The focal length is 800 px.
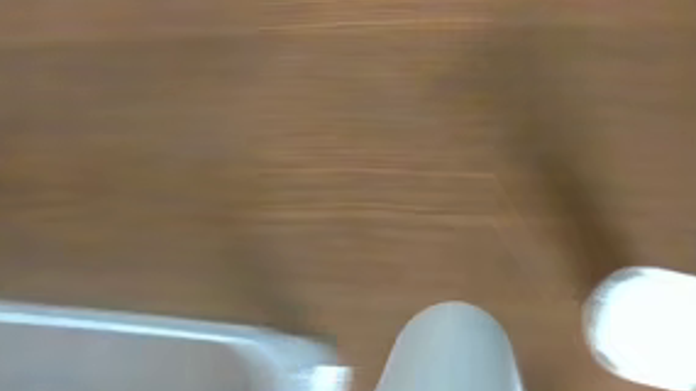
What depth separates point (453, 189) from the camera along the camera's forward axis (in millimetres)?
384

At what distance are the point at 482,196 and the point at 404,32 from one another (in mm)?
91

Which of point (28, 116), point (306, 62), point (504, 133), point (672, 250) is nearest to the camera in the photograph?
point (672, 250)

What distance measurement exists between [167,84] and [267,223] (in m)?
0.09

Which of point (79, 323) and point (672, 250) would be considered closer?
point (672, 250)

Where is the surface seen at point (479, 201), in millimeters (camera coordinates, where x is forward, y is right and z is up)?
(380, 64, -3)

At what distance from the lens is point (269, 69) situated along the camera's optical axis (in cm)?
41.8

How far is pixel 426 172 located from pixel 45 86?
0.22 metres

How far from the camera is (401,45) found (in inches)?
15.77

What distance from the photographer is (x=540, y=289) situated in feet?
1.20

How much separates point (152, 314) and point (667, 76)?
0.925 ft

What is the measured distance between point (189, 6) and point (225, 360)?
0.19m

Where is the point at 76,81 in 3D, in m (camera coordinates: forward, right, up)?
(0.448, -0.145, 0.060)

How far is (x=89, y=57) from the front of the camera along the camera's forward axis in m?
0.45

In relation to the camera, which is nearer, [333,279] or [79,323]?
[333,279]

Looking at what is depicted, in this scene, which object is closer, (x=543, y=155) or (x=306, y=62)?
(x=543, y=155)

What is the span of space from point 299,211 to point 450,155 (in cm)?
8.1

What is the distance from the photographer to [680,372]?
8.76 inches

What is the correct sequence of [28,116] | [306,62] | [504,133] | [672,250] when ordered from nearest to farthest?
[672,250], [504,133], [306,62], [28,116]

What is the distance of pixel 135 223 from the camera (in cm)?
42.9

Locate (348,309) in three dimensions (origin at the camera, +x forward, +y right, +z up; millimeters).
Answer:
(392, 1, -57)

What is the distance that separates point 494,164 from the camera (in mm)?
380

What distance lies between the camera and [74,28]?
453 millimetres
